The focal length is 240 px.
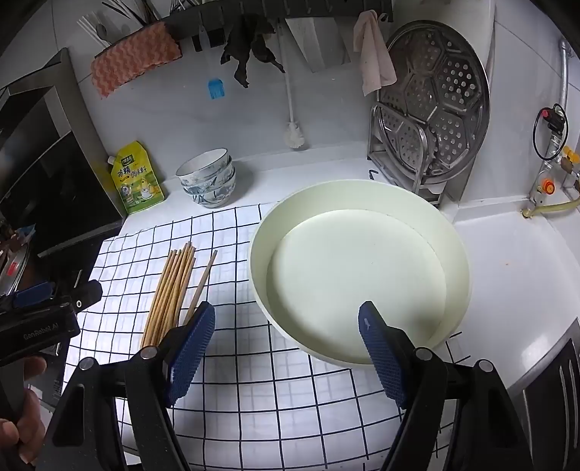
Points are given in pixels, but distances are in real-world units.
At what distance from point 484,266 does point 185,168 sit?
2.069ft

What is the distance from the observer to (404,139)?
0.397m

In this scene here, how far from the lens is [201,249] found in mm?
408

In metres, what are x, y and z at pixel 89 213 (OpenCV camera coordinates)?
(-0.554, -0.072, 0.470)

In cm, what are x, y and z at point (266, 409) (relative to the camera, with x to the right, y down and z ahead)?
(-2.7, 20.6, 22.0)

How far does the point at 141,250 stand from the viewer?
425 millimetres

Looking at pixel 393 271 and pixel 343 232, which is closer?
pixel 393 271

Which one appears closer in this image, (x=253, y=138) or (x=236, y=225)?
(x=236, y=225)

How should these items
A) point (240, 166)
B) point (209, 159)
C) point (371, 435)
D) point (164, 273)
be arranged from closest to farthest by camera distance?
point (371, 435) → point (164, 273) → point (209, 159) → point (240, 166)

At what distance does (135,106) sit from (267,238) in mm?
450

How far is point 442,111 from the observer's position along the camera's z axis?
0.275 m

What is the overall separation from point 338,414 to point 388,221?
30.4cm

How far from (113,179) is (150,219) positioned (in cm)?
16.9

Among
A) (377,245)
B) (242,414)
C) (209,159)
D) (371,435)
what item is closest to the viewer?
(371,435)

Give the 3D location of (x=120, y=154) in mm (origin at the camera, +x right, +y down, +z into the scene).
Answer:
(-431, -217, 460)

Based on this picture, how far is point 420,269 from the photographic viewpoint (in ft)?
0.998

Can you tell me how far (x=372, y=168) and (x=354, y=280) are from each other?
345 mm

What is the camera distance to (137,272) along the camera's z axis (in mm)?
387

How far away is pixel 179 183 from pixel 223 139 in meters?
0.166

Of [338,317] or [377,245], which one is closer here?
[338,317]

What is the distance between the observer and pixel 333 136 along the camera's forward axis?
1.752 ft

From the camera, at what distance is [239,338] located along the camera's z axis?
290 mm

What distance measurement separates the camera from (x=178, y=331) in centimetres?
8.6
